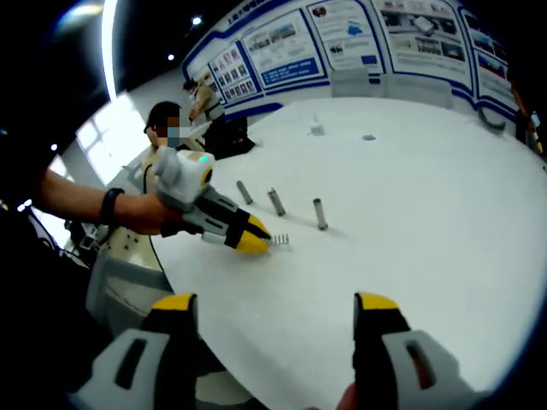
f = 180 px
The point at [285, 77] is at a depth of 2050 mm.
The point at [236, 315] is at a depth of 217 mm.
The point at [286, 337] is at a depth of 177 mm.
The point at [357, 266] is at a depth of 213 mm.
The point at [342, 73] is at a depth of 1413 mm.
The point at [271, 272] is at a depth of 254 mm.
